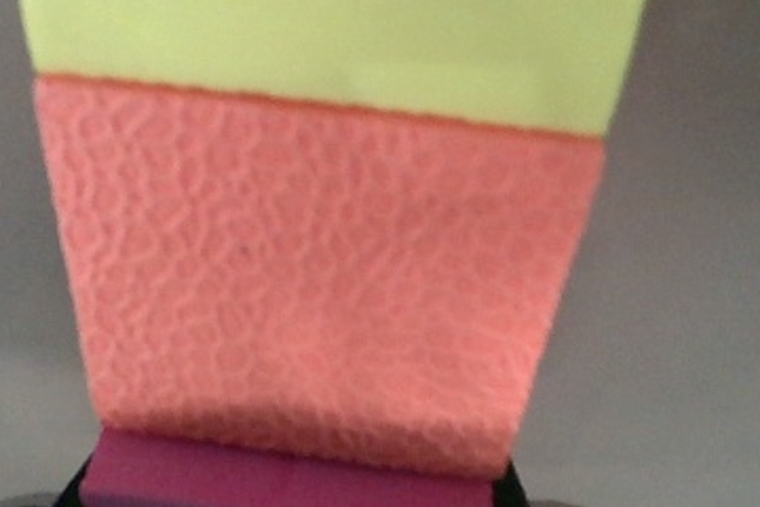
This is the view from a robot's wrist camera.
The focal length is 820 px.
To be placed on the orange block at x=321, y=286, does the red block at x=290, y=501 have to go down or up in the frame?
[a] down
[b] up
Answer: [b] up
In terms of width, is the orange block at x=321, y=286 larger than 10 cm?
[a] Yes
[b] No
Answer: [b] No
